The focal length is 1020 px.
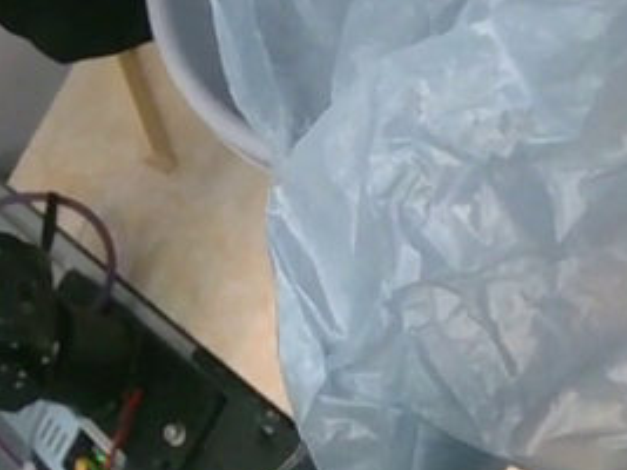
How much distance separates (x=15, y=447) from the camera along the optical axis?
73.1 centimetres

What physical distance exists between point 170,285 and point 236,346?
84 millimetres

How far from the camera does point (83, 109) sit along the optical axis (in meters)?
0.830

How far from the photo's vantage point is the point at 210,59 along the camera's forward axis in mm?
295

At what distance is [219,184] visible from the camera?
69.6 cm

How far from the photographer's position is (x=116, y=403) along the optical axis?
66.6cm

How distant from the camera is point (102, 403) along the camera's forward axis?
26.07 inches

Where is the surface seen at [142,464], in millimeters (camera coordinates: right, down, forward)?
(-106, 143, 646)

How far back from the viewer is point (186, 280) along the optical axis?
68.6cm

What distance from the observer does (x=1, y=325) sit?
56.8 centimetres

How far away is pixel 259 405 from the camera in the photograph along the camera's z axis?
1.982 feet

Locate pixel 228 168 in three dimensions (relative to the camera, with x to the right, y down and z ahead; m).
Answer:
(-0.055, -0.045, 0.695)

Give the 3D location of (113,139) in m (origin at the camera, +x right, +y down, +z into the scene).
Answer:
(-0.149, -0.072, 0.789)
